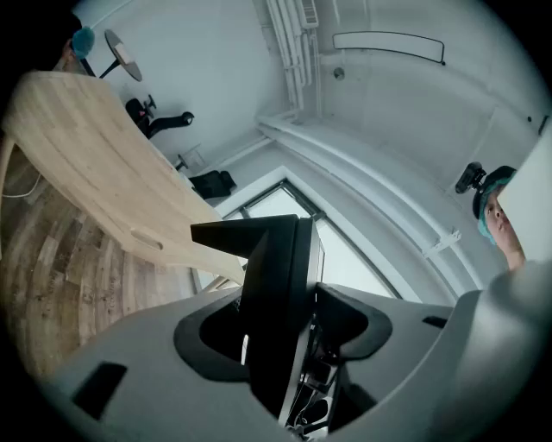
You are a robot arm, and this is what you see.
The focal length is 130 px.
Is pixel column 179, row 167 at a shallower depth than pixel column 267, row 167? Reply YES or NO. YES
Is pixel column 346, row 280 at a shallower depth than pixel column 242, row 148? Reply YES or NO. YES
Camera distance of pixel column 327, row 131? ~1.96m
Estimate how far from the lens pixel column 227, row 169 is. ~2.23m
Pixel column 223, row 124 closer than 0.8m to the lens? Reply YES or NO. NO
